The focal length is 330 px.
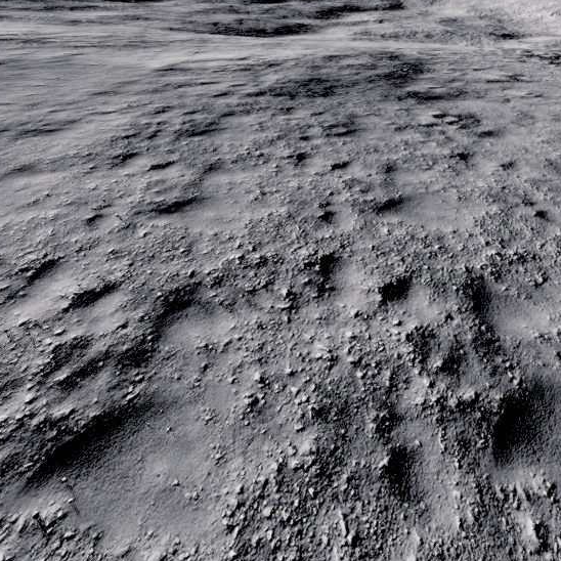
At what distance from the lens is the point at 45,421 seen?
321 cm

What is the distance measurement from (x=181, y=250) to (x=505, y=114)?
12.3 meters

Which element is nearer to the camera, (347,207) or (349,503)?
(349,503)

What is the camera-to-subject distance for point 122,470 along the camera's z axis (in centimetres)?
293

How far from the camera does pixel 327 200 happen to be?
637 cm

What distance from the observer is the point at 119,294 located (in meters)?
4.43

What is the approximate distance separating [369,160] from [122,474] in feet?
25.0

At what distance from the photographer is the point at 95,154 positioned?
7.84 m

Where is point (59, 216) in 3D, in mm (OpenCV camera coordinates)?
(-3884, -1138, 5788)

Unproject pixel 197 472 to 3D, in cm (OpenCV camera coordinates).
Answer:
(-72, 167, 293)

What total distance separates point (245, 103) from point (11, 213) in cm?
824

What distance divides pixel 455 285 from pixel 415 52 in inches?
1045

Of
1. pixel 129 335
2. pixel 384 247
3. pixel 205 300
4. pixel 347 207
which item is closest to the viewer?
pixel 129 335

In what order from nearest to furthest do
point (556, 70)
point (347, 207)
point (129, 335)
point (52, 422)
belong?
point (52, 422) < point (129, 335) < point (347, 207) < point (556, 70)

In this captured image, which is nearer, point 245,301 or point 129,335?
point 129,335

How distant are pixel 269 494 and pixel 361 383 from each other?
1.40 m

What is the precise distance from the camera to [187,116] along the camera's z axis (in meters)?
10.2

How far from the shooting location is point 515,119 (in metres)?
10.6

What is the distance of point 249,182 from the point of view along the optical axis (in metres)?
6.85

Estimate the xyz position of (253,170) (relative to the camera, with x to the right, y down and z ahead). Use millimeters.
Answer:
(-607, -2490, 7302)

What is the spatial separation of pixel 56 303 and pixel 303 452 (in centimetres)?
358

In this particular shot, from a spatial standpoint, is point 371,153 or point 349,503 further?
point 371,153

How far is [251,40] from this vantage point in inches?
1055
